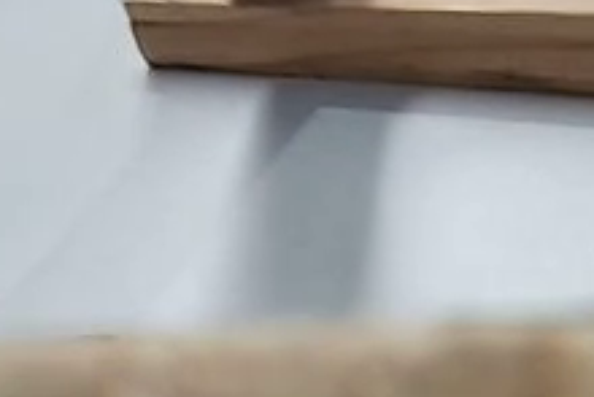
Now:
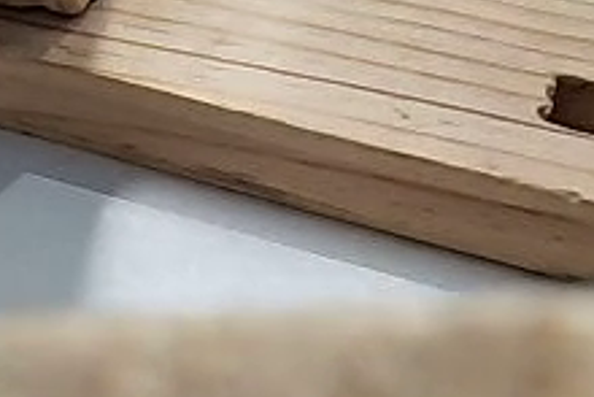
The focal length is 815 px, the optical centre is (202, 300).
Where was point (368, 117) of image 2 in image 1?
out of view
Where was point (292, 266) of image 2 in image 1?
[570, 141]
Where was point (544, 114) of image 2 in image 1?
out of view
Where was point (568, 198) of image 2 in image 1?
out of view
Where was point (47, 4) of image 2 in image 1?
out of view
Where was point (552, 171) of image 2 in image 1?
out of view
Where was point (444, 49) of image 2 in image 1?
out of view
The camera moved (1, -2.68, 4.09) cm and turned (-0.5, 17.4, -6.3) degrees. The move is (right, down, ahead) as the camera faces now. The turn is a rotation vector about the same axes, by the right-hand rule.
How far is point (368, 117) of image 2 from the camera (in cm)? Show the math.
Match in image 1: out of view, so can't triangulate
Estimated depth: about 16.9 cm
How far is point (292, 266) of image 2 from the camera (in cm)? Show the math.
Match in image 1: (570, 141)
Lens distortion: small
Without the rotation = (570, 141) rotated by (0.5, -17.4, 6.3) degrees = (315, 172)
Shift in y = 172 - 266 = -94 px
Pixels from centre = 172 - 300 = -128 px
Depth = (focal length * move down - pixels from centre * move ahead) / shift = (815 * (-2.68) - (-128) * 4.09) / (-94) = (-2184.2 - (-523.52)) / (-94) = -1660.68 / (-94) = 17.7 cm
